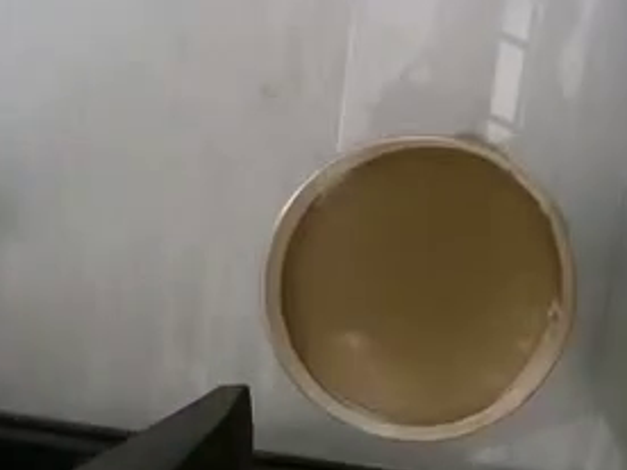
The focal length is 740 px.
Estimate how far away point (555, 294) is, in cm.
14.7
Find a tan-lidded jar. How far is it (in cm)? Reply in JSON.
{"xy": [419, 264], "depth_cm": 14.5}
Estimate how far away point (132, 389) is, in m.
0.27
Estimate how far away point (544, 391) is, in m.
0.27
